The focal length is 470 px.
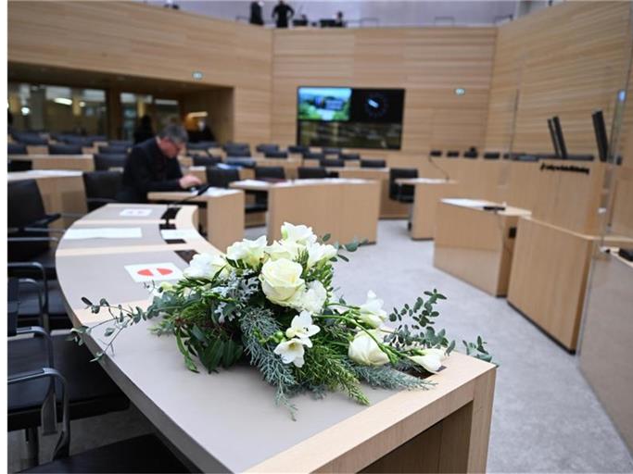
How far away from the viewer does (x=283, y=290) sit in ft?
3.03

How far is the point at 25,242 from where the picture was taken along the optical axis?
3.02 metres

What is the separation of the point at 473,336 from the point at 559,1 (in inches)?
351

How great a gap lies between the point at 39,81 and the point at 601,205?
14319 millimetres

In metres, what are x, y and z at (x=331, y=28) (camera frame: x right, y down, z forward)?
(0.39, -5.42, 12.30)

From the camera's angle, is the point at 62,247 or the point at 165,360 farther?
the point at 62,247

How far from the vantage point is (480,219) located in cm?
445

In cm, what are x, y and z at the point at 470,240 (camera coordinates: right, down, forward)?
(151, 3, 462)

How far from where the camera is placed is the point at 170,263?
199 cm

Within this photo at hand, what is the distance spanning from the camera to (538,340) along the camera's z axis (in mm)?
3322

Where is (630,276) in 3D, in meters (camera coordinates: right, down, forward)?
(1.52, 0.19, 2.27)

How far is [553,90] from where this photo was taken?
9429 mm

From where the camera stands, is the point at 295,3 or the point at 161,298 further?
the point at 295,3

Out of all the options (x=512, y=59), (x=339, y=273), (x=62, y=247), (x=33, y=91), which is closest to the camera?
(x=62, y=247)

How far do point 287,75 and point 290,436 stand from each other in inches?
497

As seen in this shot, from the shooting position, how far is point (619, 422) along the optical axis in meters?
2.24

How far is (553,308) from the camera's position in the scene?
10.8 feet

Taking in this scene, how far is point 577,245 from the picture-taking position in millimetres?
3079

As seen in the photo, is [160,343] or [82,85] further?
[82,85]

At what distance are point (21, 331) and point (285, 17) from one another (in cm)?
1322

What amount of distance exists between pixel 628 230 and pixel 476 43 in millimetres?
10137

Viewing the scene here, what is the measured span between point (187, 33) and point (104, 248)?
34.4 feet

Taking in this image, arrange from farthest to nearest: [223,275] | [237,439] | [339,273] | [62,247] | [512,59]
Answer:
[512,59] > [339,273] > [62,247] > [223,275] > [237,439]
